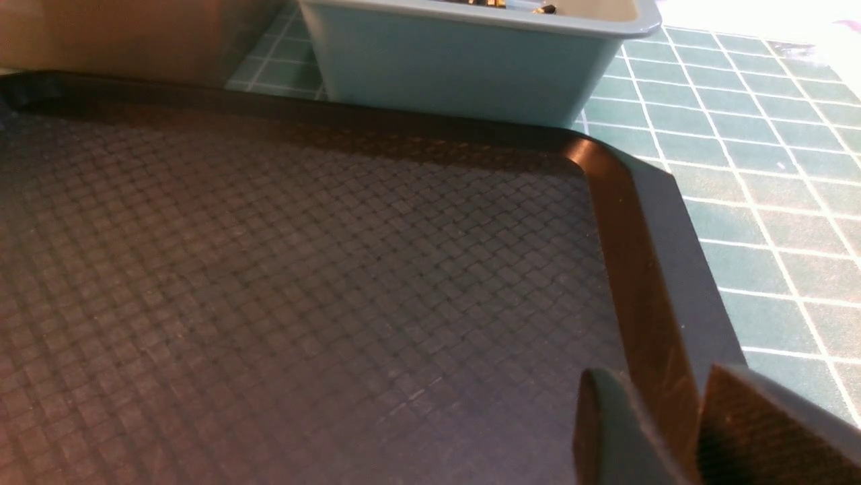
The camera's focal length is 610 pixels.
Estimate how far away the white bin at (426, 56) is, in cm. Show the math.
True span: about 17.9 cm
Edges: (319, 63), (608, 63)
Span in the image = 608 - 319 = 289 px
Distance from the camera = focal length * true span / span in the image = 610 * 17.9 / 289 = 37.8 cm
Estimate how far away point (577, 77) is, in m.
0.377
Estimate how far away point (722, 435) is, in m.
0.102
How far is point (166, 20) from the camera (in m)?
0.365
